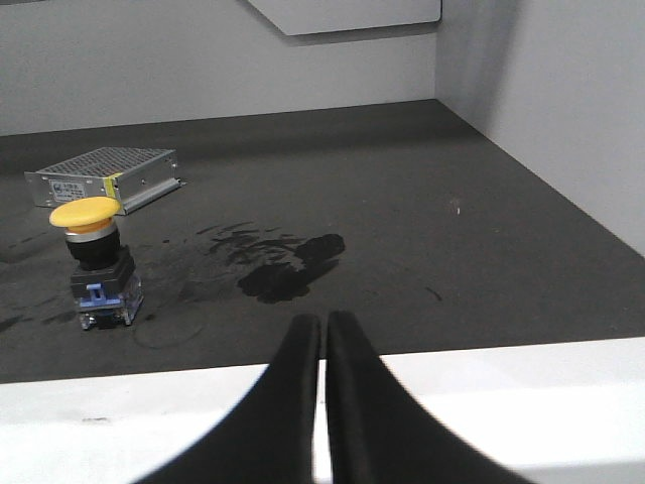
Assess if point (x=630, y=276) is at a larger distance from the camera than point (x=201, y=241).
a: Yes
b: No
b
Compare the depth of point (x=497, y=58) and point (x=42, y=296). Which is farther?
a: point (x=497, y=58)
b: point (x=42, y=296)
a
Please report the distance between the lens and point (x=586, y=388).
a: 46.3 centimeters
b: 31.2 centimeters
c: 21.0 centimeters
d: 14.1 centimeters
c
What's the range from the camera to point (x=98, y=277)?
a: 94.4 centimeters
b: 30.1 centimeters
c: 53.3 centimeters
b
